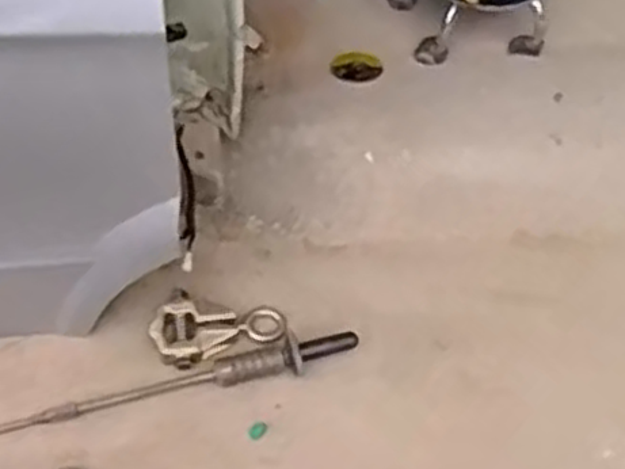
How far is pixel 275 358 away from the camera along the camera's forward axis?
146.1 centimetres

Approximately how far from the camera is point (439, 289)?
155.3 cm

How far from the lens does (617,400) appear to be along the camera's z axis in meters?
1.492

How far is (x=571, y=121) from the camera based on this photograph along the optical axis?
5.551 feet

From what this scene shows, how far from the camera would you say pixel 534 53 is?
5.838 ft

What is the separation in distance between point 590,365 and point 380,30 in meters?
0.734

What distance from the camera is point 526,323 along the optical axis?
1536mm

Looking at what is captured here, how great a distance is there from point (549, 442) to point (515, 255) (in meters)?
0.318

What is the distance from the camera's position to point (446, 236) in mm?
1605

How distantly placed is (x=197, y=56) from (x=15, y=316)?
486 millimetres

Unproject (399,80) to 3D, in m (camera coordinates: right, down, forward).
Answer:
(0.155, -0.276, 1.752)

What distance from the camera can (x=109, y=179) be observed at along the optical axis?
125.8 centimetres

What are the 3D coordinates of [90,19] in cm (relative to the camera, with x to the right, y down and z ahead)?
(-25.3, -24.2, 108.0)

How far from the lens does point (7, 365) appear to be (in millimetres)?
1438

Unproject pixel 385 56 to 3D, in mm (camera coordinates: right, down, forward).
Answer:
(132, -326, 1782)

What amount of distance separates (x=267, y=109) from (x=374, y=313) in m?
0.425
